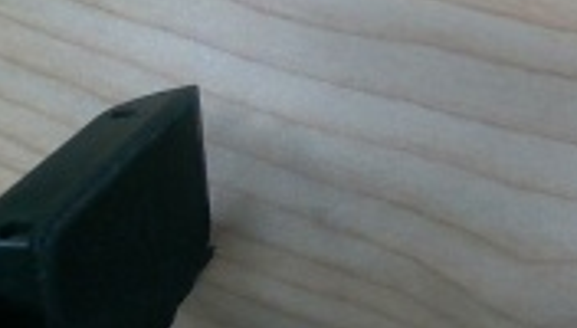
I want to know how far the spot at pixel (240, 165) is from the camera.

10.9 centimeters.

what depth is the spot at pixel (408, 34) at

11.3 centimeters.

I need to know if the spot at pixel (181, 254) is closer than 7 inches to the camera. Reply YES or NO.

YES.

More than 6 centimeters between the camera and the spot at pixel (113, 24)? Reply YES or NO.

YES.

